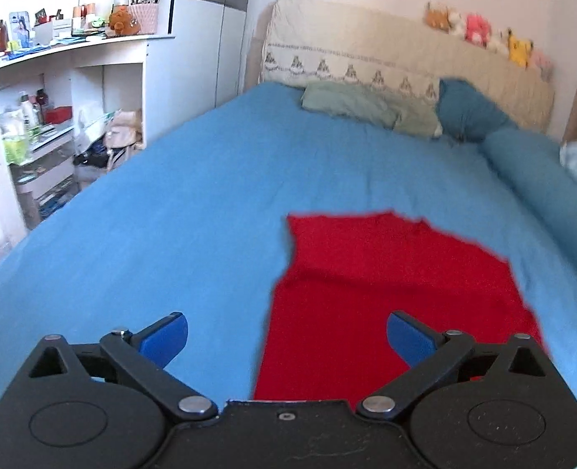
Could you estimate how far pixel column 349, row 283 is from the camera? Pixel column 349, row 283 sits about 42.4 centimetres away.
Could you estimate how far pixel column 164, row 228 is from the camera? Pixel column 164, row 228 sits about 46.1 centimetres away.
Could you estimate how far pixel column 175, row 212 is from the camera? Pixel column 175, row 212 sits about 50.0 centimetres away.
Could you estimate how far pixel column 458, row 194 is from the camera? Pixel column 458, row 194 sits about 75.8 centimetres away.
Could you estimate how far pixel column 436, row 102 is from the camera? Pixel column 436, row 102 sits about 141.5 centimetres away.
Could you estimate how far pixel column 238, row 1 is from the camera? Pixel column 238, row 1 sits about 132.7 centimetres away.
